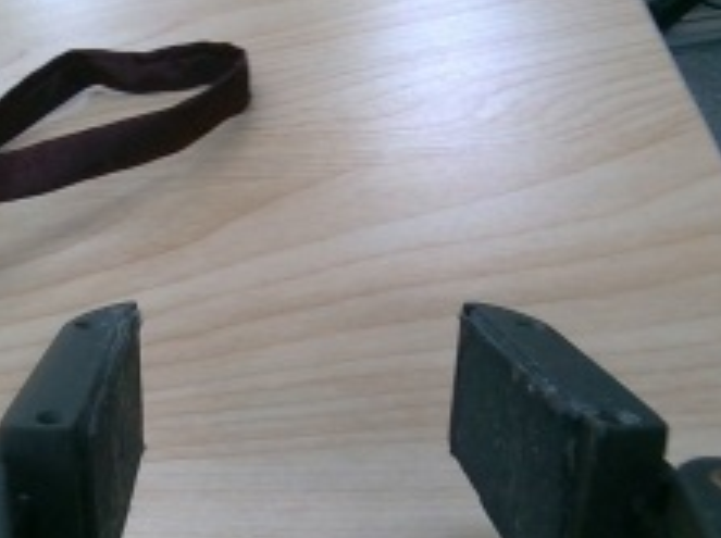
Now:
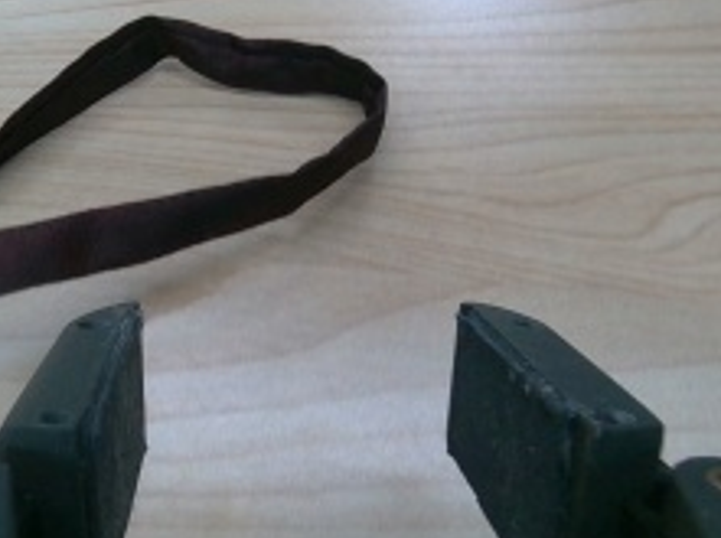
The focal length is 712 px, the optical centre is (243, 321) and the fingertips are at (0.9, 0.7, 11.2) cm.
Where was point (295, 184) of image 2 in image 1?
[178, 124]
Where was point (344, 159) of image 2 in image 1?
[218, 105]
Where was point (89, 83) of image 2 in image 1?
[30, 104]
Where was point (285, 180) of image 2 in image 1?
[165, 116]
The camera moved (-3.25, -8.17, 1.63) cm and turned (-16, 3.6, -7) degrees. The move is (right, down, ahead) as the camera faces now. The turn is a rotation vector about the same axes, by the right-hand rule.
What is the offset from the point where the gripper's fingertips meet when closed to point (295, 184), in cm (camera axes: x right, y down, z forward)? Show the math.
In image 1: (178, 124)
Lens distortion: small
Without the rotation = (178, 124) rotated by (16, -3.6, 7) degrees = (162, -128)
Disparity in y = -128 - 184 = -312 px
Pixels from centre = -128 - 321 = -449 px
Depth = (focal length * move down - pixels from centre * move ahead) / disparity = (712 * (-8.17) - (-449) * 1.63) / (-312) = (-5817.04 - (-731.87)) / (-312) = -5085.17 / (-312) = 16.3 cm
Right of the camera = (x - centre x) * depth / focal length = (295 - 243) * 16.3 / 712 = 1.2 cm
Down from the camera = (y - centre y) * depth / focal length = (184 - 321) * 16.3 / 712 = -3.1 cm
From the fingertips = (right, down, depth) - fingertips = (1.2, -3.1, 16.3) - (0.9, 0.7, 11.2) = (0.3, -3.8, 5.1) cm
Between the fingers? no
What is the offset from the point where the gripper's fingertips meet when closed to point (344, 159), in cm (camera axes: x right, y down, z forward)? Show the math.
In image 1: (218, 105)
Lens distortion: small
Without the rotation = (218, 105) rotated by (16, -3.6, 7) degrees = (210, -145)
Disparity in y = -145 - 159 = -304 px
Pixels from centre = -145 - 321 = -466 px
Depth = (focal length * move down - pixels from centre * move ahead) / disparity = (712 * (-8.17) - (-466) * 1.63) / (-304) = (-5817.04 - (-759.58)) / (-304) = -5057.46 / (-304) = 16.6 cm
Right of the camera = (x - centre x) * depth / focal length = (344 - 243) * 16.6 / 712 = 2.4 cm
Down from the camera = (y - centre y) * depth / focal length = (159 - 321) * 16.6 / 712 = -3.8 cm
From the fingertips = (right, down, depth) - fingertips = (2.4, -3.8, 16.6) - (0.9, 0.7, 11.2) = (1.5, -4.5, 5.4) cm
Between the fingers? no
